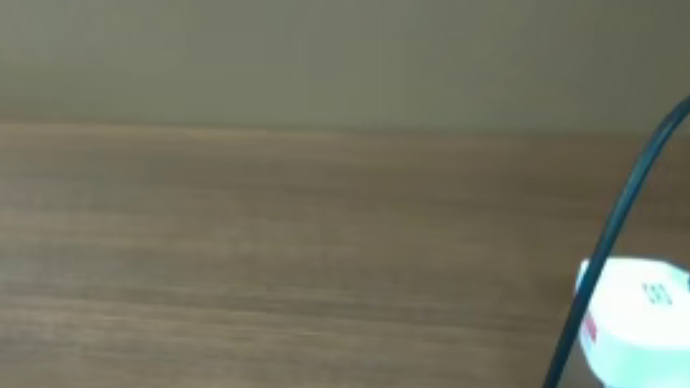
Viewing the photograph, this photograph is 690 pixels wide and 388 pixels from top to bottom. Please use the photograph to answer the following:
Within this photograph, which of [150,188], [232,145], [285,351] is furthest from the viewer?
[232,145]

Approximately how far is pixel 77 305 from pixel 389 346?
16.4 cm

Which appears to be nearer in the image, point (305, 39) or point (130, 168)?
point (130, 168)

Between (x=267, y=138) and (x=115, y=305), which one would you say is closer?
(x=115, y=305)

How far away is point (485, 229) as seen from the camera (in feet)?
1.686

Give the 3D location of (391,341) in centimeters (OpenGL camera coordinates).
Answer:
(2.2, -7.2, -41.3)

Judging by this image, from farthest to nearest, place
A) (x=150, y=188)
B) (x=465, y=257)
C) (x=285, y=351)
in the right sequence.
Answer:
1. (x=150, y=188)
2. (x=465, y=257)
3. (x=285, y=351)

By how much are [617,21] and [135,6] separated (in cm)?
35.0

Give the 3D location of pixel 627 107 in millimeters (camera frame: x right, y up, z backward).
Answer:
(209, 65, -638)

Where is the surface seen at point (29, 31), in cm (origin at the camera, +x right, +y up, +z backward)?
(-24.2, 12.4, -60.5)

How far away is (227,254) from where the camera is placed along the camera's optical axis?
475 mm

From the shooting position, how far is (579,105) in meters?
0.637

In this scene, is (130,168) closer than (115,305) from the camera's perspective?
No

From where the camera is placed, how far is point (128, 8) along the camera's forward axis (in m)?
0.597

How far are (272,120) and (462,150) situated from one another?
147 mm

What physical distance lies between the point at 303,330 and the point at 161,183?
185mm

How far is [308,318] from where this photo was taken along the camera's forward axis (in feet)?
1.401

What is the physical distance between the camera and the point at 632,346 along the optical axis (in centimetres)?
34.2

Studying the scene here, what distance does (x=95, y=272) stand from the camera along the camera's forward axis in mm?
453

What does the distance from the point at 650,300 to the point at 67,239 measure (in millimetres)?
319

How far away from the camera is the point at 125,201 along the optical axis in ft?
1.726

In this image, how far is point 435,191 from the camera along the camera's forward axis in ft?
1.823

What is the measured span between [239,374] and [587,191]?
0.940 feet
